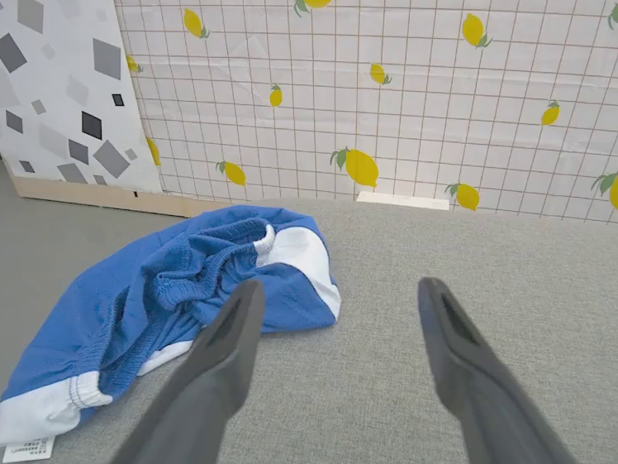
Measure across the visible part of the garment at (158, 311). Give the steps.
Real size ≈ 21.9 cm
Edge pixels: (14, 370), (324, 245)
Apparent size = √((324 − 14)² + (370 − 245)²) = 334 px
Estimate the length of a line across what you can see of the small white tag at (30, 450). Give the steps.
Real size ≈ 2.9 cm
Edge pixels: (3, 456), (52, 446)
Apparent size = √((52 − 3)² + (456 − 446)²) = 50 px
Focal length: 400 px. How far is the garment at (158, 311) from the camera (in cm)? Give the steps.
Distance from the camera = focal length × real size ÷ apparent size = 400 × 21.9 ÷ 334 = 26.2 cm
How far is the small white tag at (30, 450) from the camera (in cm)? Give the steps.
Distance from the camera = focal length × real size ÷ apparent size = 400 × 2.9 ÷ 50 = 23.2 cm
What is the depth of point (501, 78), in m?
0.78
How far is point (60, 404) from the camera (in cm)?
22.8
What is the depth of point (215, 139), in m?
1.00
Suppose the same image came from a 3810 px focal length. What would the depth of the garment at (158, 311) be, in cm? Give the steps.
Distance from the camera = focal length × real size ÷ apparent size = 3810 × 21.9 ÷ 334 = 249.8 cm
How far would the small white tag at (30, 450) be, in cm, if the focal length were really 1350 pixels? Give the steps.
Distance from the camera = focal length × real size ÷ apparent size = 1350 × 2.9 ÷ 50 = 78.3 cm
